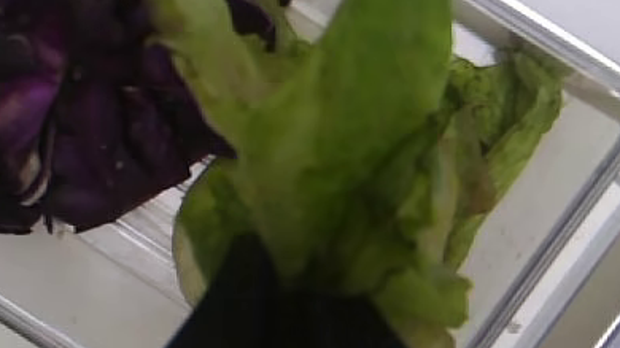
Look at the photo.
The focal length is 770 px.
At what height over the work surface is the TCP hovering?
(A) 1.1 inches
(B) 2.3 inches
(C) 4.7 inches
C
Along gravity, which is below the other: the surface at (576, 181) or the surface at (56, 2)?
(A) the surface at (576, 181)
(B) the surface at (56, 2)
A
